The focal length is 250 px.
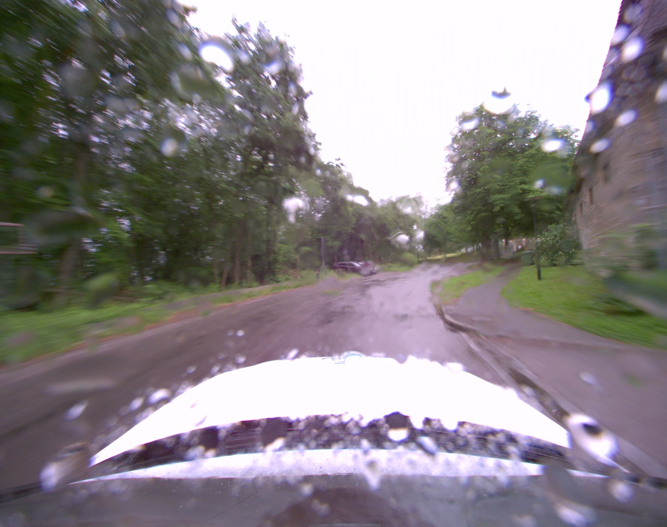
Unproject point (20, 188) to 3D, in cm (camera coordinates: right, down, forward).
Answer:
(-1109, -254, 872)

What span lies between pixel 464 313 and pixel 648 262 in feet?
11.5

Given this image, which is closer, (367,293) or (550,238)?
(367,293)

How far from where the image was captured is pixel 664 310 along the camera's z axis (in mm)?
4163

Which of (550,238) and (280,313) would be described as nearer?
(280,313)

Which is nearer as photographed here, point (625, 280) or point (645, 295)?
point (645, 295)

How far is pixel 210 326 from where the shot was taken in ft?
20.3

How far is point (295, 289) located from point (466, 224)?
18.3 metres

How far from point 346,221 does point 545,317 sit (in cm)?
4065

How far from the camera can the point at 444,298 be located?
8.50 meters

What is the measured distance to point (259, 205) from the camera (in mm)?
12760

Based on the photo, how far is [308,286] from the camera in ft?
52.4

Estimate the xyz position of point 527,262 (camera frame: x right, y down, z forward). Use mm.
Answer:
(13925, 14, 18348)

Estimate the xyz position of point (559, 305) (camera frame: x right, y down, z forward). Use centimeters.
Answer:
(531, 102, 597)

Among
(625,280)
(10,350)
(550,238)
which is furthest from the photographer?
(550,238)

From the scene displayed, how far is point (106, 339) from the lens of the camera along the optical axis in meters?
5.29

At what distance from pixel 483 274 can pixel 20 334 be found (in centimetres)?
1875

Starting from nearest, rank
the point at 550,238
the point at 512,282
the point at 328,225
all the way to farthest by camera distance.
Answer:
the point at 512,282
the point at 550,238
the point at 328,225

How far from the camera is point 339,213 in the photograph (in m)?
45.9

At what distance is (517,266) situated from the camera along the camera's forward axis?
1872 centimetres

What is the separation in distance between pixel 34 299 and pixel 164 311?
1016 centimetres

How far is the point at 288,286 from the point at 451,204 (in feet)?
63.5

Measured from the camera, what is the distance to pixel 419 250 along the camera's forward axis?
255 feet
